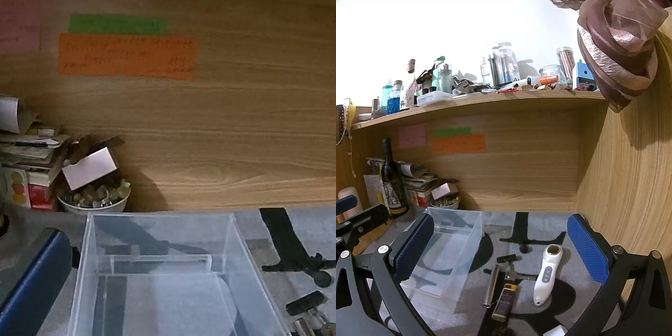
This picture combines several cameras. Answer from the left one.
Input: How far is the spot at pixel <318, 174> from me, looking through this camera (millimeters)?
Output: 580 millimeters
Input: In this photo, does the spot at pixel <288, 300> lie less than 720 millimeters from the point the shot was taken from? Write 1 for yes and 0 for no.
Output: 1
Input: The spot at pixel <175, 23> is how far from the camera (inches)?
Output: 18.8 inches
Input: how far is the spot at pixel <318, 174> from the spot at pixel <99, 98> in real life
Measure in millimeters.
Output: 396 millimeters
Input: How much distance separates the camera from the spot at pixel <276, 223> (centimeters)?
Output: 50.3 centimeters
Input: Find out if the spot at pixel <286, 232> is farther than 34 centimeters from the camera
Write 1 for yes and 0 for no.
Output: 1
